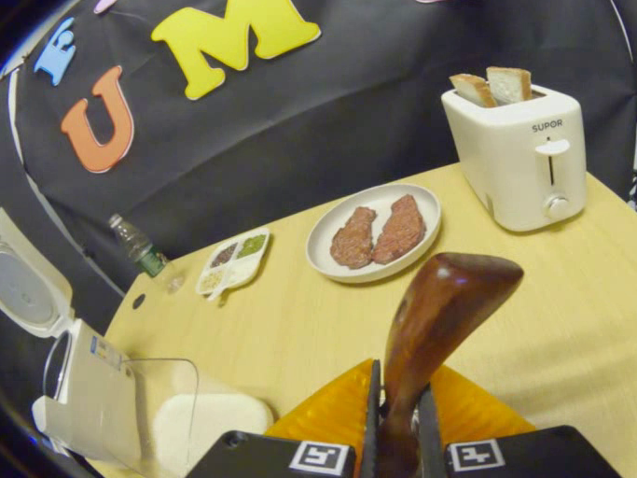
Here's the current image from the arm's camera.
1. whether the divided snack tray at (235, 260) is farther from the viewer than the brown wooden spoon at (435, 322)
Yes.
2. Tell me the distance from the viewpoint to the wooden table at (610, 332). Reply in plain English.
That's 0.147 meters.
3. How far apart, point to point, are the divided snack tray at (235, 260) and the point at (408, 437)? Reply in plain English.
Somewhere around 0.494 meters.
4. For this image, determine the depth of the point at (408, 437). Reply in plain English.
About 0.088 meters.
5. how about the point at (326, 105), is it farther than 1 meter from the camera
No.
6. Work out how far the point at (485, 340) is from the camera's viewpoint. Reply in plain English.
Looks like 0.219 meters.
